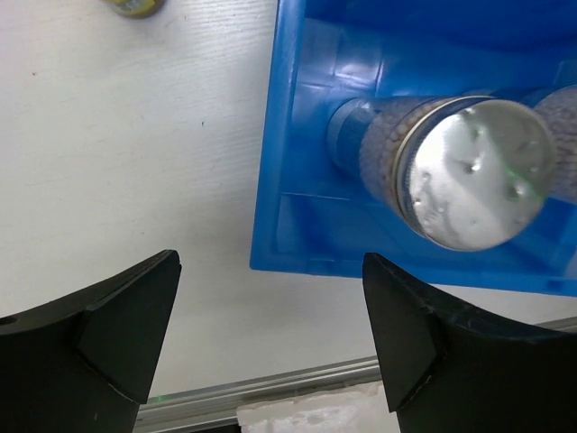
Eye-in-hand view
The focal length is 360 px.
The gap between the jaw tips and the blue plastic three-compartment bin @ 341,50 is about 174 mm.
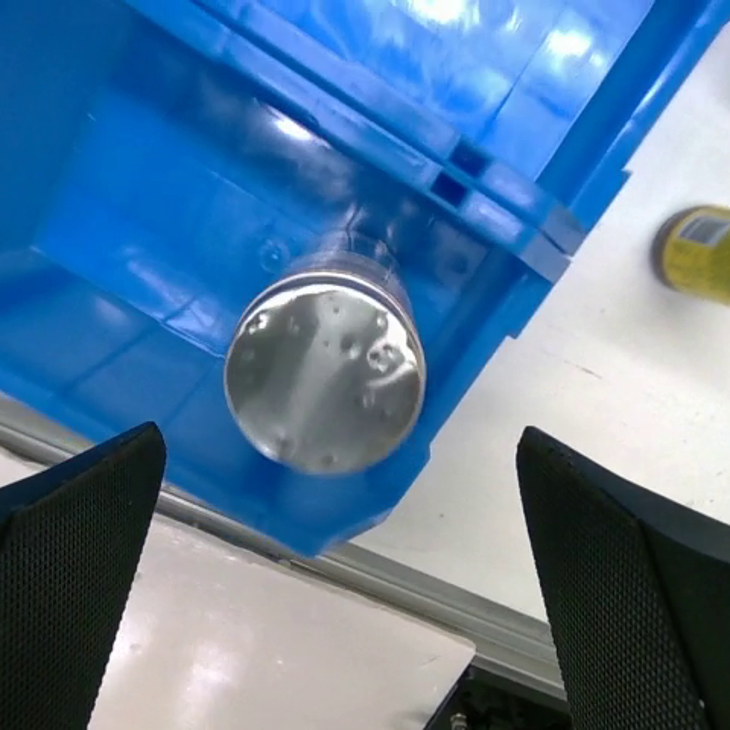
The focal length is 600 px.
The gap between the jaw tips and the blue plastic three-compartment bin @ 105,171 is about 225 mm.
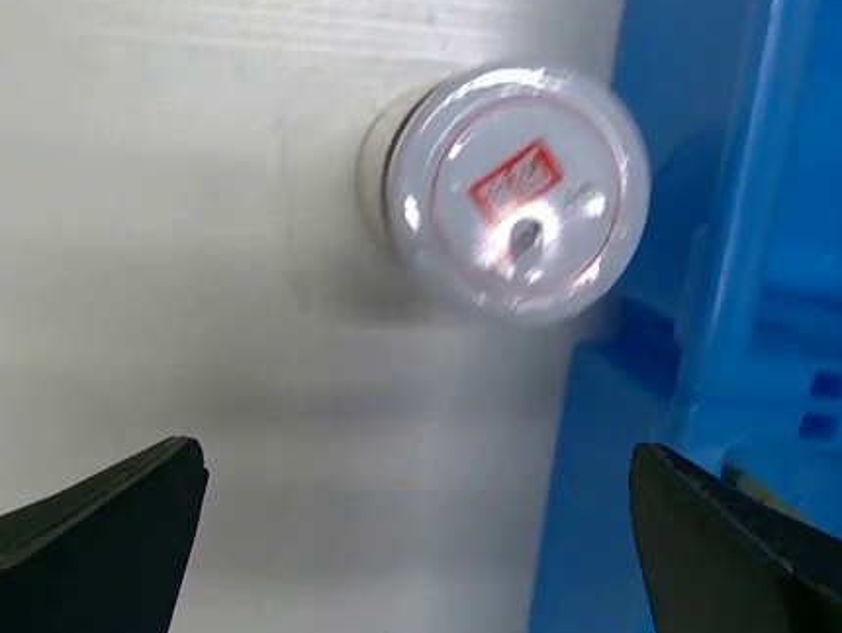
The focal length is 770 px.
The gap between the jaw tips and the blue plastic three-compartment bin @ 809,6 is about 123 mm.
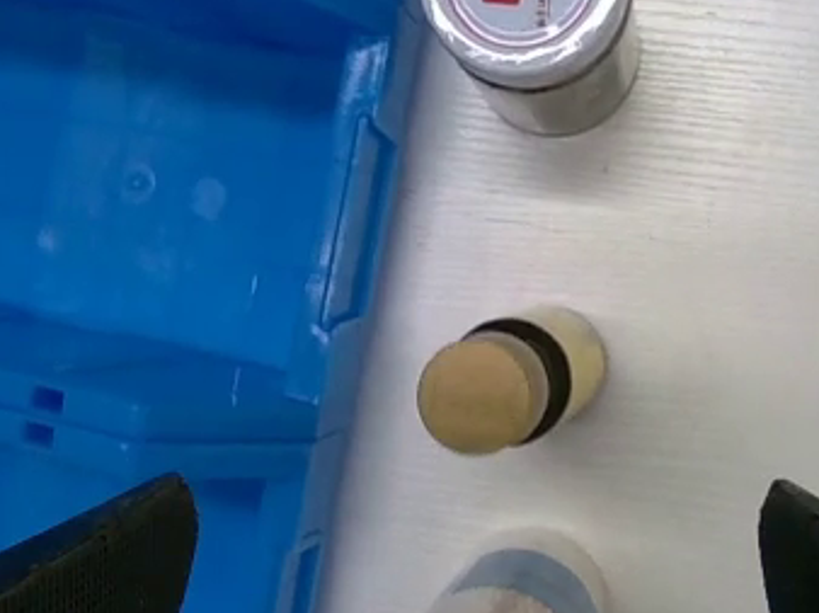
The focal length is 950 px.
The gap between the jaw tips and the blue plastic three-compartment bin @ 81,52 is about 332 mm.
